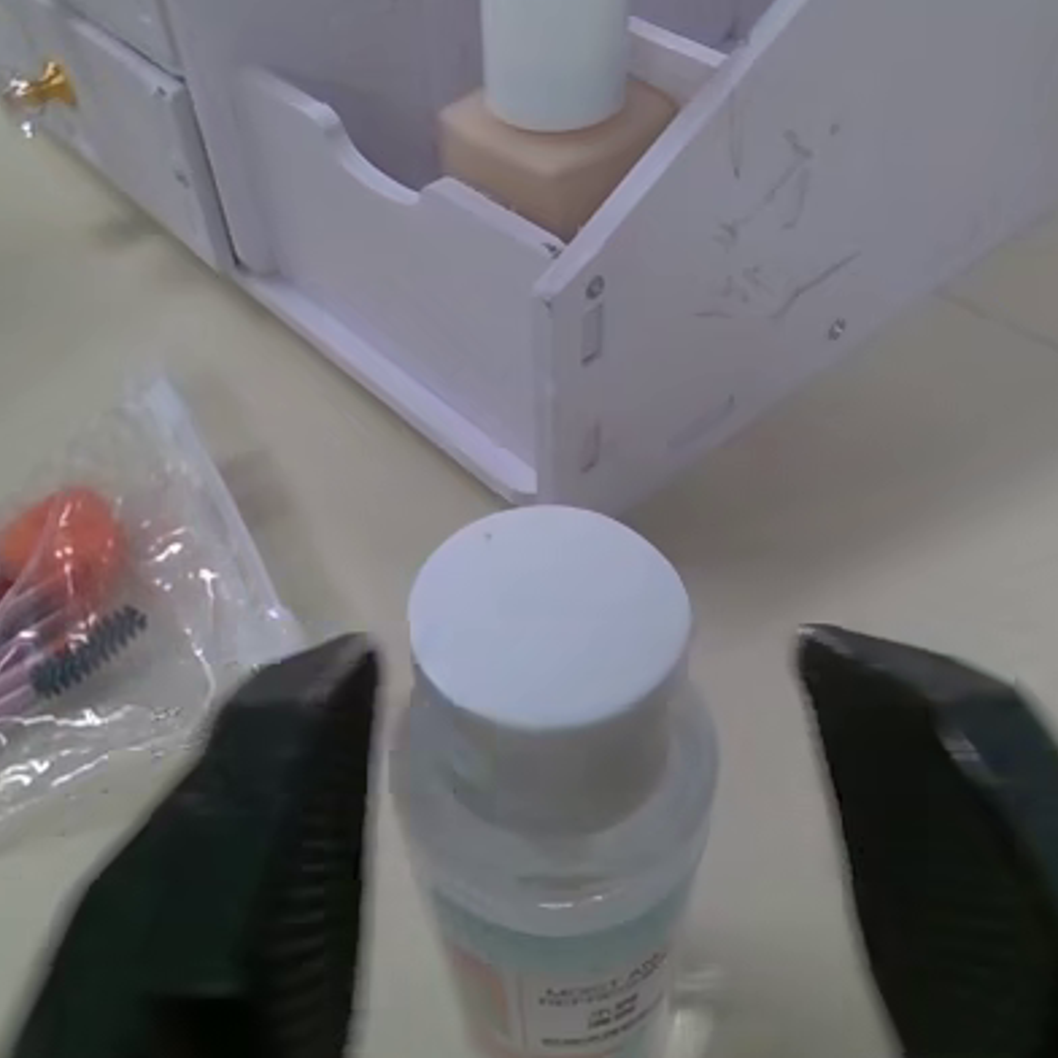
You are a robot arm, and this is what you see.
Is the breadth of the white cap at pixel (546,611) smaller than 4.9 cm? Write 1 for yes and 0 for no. 1
